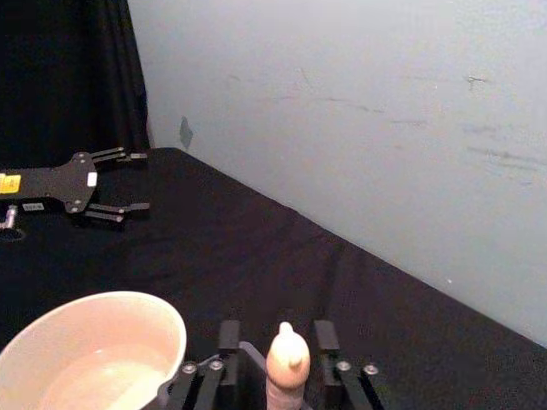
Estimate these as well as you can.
From the camera's viewpoint, is the point at 415,124 closer in than the point at 52,86? (Y/N)
Y
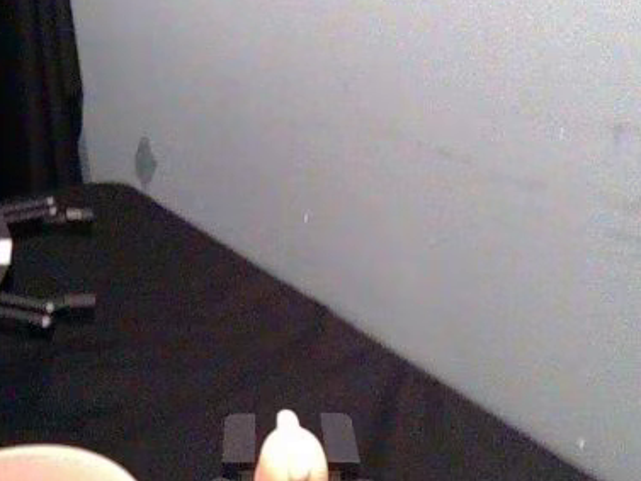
From the camera's viewpoint, is the point at 492,439 closer in than the point at 0,293? (Y/N)
N
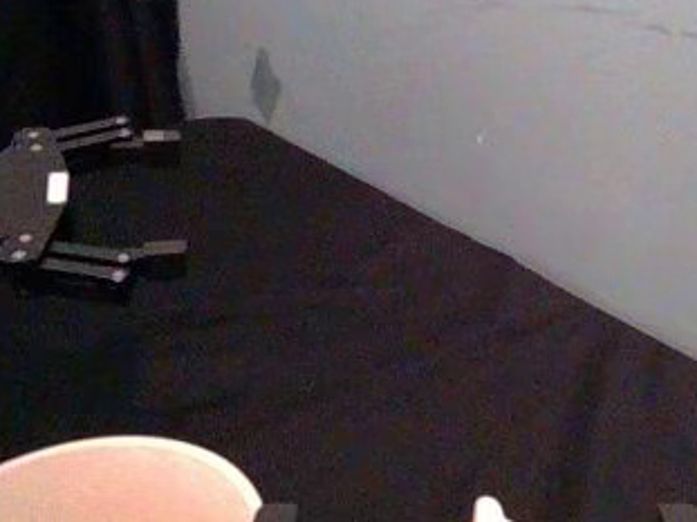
From the camera's viewpoint, is the point at 341,106 closer in than the point at 292,261? (Y/N)
N
